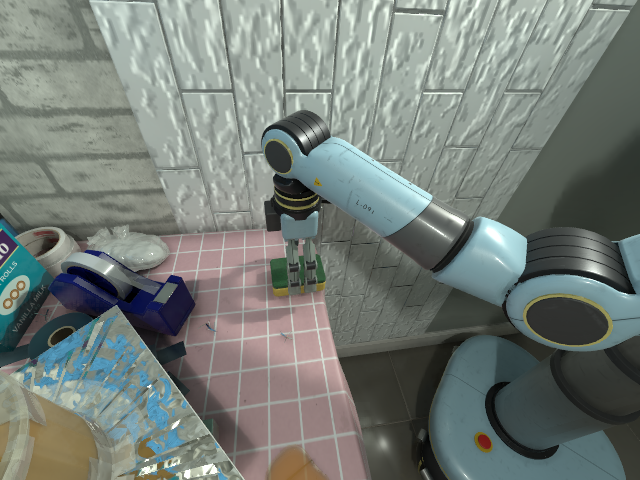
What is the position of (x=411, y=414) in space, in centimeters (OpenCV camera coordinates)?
(33.6, 64.2, 107.8)

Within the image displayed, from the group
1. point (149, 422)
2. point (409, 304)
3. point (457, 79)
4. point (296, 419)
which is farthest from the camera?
point (409, 304)

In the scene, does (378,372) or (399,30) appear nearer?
(399,30)

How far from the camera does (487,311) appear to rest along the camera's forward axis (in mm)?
1153

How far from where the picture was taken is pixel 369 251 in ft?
2.510

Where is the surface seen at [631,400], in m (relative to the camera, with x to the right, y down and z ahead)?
(0.574, 0.296, 0.540)

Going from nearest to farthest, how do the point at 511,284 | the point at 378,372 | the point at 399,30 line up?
the point at 511,284, the point at 399,30, the point at 378,372

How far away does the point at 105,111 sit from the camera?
1.440ft

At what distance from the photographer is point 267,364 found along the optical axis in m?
0.440

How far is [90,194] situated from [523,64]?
2.560 ft

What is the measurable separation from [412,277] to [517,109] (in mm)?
501

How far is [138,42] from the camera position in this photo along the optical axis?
38.4 cm

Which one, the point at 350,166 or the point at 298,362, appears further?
the point at 298,362

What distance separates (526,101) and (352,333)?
2.810ft

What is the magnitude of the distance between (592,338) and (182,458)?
0.399 meters

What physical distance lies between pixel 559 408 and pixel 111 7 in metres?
1.061

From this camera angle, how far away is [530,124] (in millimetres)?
568

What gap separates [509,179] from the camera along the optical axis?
66.2cm

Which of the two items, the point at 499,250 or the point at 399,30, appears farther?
the point at 399,30

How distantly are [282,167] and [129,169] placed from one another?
335 mm

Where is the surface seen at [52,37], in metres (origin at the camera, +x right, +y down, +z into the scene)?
(-0.338, -0.256, 0.370)

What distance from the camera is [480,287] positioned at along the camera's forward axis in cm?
28.5

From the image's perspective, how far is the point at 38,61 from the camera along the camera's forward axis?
38.5cm
